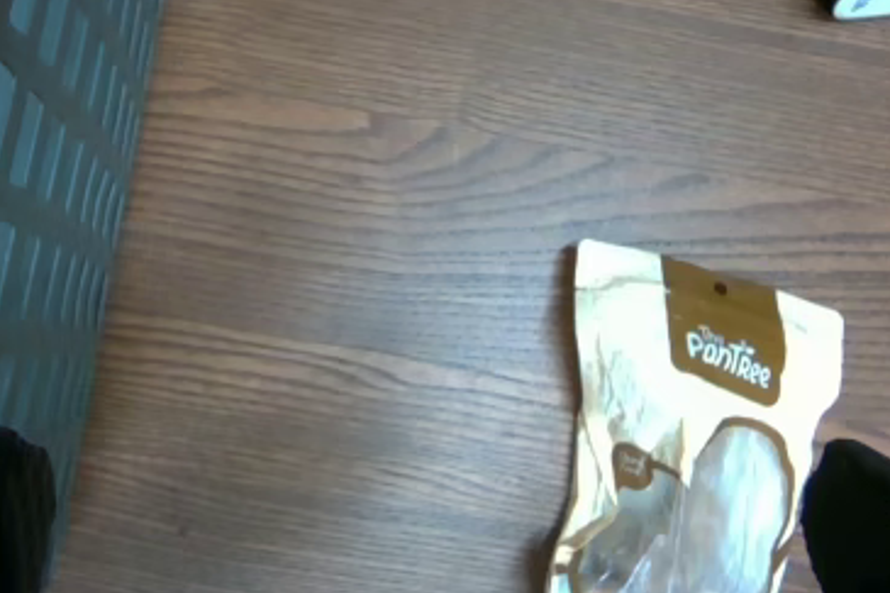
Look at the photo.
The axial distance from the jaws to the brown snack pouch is 23.2 centimeters.
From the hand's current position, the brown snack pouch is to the right.
